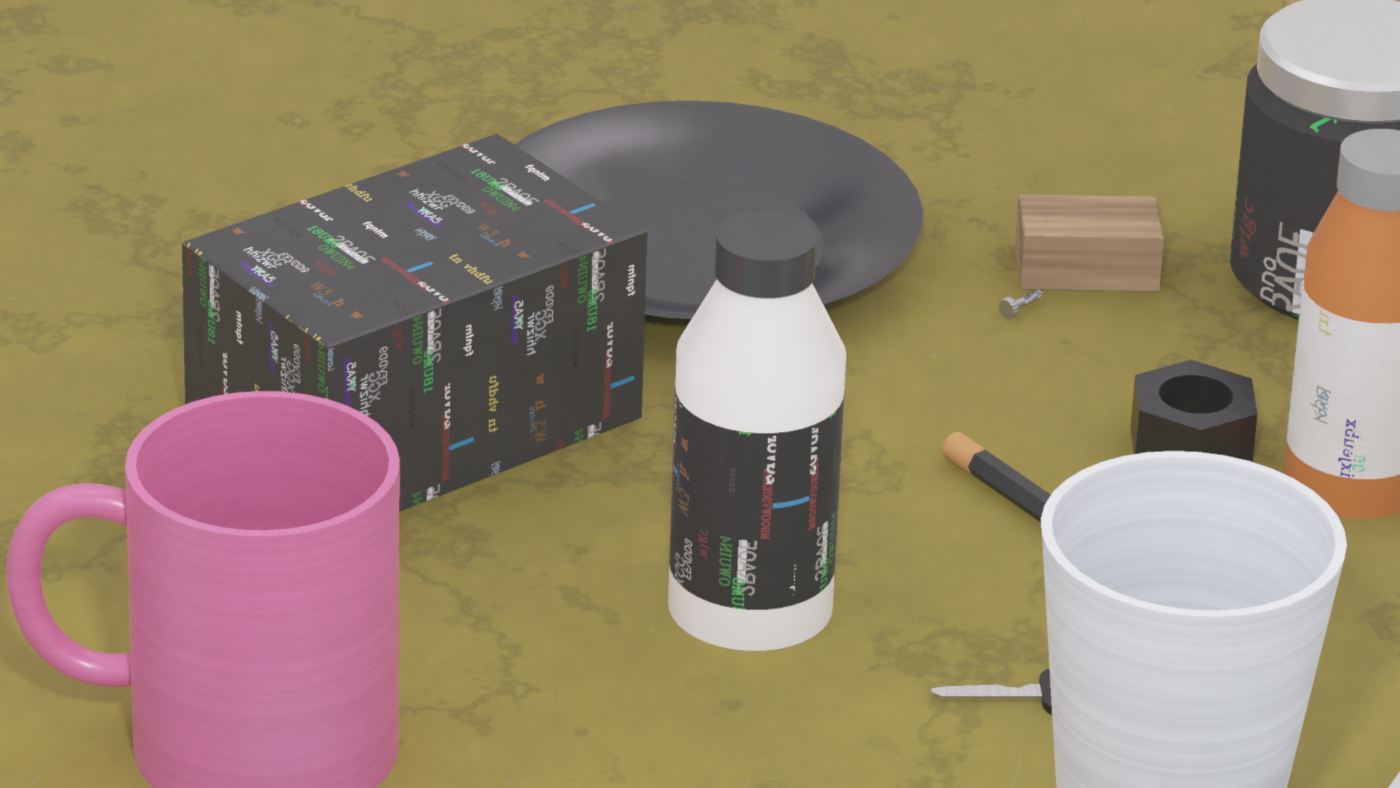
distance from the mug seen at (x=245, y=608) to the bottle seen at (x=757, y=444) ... 0.2 m
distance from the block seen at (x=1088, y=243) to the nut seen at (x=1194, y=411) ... 0.1 m
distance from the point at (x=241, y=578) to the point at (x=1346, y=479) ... 0.4 m
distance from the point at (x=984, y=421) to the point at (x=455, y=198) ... 0.2 m
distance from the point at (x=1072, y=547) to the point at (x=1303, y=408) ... 0.2 m
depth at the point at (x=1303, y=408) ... 1.7 m
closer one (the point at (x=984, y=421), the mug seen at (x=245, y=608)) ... the mug seen at (x=245, y=608)
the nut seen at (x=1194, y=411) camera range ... 1.8 m
